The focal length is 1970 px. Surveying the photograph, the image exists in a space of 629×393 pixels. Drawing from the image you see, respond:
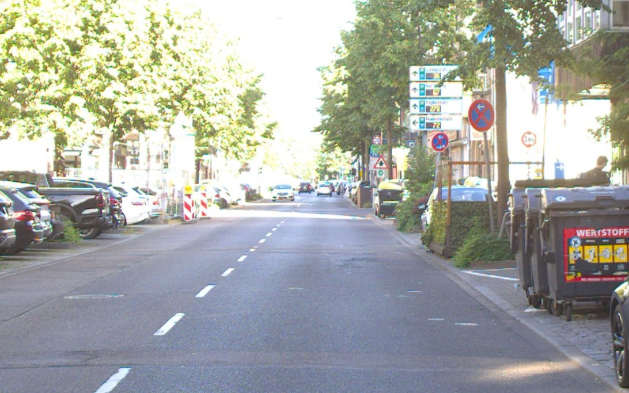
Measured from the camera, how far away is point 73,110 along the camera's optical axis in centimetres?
5750

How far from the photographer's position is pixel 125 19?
46.2m

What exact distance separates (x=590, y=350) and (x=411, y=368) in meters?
2.62

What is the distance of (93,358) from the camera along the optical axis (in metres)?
17.2

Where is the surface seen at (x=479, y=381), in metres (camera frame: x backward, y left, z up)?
(-15.57, -1.31, -1.45)

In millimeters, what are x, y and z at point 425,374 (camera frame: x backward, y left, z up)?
(-15981, -897, -1438)

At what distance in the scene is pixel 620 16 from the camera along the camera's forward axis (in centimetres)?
4274

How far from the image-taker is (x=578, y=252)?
21.2 meters

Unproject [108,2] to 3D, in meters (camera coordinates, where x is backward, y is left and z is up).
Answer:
(-46.26, 4.83, 4.52)

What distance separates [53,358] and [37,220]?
21.7 meters

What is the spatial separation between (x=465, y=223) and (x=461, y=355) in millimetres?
20587

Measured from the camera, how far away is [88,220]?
47252mm

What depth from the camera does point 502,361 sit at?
17.5m

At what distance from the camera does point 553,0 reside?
1332 inches

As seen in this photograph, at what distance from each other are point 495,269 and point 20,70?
19.6 meters

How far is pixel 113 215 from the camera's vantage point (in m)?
49.0
